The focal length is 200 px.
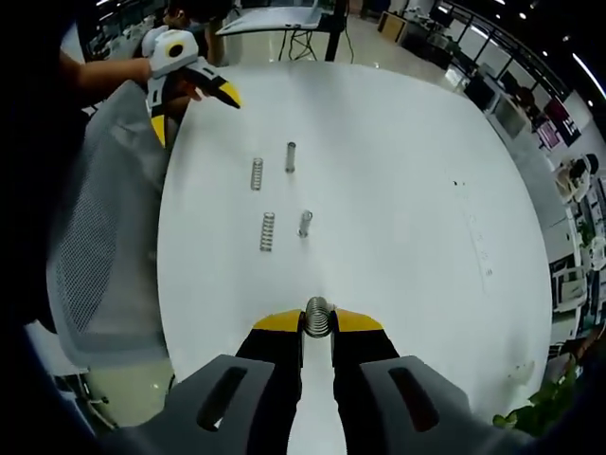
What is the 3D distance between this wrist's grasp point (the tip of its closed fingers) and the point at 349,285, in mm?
141

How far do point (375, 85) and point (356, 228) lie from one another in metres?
0.459

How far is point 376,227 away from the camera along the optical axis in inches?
11.51

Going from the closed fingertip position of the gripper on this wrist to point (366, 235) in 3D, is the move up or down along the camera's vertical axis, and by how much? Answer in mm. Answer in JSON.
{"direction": "up", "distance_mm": 46}

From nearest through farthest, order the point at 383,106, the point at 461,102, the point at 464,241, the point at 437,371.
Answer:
the point at 437,371
the point at 464,241
the point at 383,106
the point at 461,102

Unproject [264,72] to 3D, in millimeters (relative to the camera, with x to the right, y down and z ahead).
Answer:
(-125, -414, 422)

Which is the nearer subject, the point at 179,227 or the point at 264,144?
the point at 179,227

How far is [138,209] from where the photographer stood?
249mm

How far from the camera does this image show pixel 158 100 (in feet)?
0.573

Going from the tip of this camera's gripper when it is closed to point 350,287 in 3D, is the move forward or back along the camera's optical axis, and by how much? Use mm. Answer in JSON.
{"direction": "forward", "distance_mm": 130}

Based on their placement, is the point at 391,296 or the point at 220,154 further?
the point at 220,154

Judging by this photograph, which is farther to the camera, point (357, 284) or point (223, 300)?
point (357, 284)

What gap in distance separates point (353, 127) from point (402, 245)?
248mm

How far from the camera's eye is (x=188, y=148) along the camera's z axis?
0.304 metres

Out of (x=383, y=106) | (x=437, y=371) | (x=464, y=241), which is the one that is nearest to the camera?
(x=437, y=371)

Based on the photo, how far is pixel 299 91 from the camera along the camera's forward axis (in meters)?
0.396

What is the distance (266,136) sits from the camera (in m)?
0.331

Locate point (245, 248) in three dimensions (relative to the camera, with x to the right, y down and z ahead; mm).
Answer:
(-86, 32, 256)

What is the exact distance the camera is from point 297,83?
41.0cm

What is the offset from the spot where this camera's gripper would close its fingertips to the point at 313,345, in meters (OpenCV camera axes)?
(0.000, 0.091, 0.096)

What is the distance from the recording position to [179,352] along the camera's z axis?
0.619 ft

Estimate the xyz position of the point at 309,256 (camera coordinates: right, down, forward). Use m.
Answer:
(-0.002, 0.042, 0.264)

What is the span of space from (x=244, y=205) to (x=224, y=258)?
8.1 cm

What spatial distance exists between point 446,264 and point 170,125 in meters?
0.594

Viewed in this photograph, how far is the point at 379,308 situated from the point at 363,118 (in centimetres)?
37.1

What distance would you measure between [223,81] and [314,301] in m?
0.303

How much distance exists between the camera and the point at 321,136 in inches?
13.58
